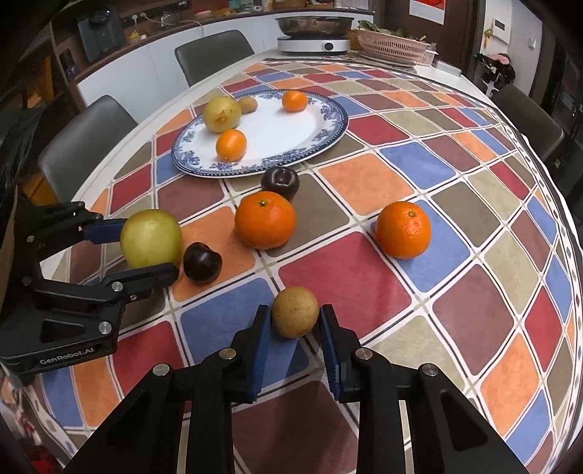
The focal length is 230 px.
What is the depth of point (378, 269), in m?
0.145
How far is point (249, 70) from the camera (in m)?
0.438
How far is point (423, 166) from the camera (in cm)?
19.7
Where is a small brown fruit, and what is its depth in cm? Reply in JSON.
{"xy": [294, 316], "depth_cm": 10.8}
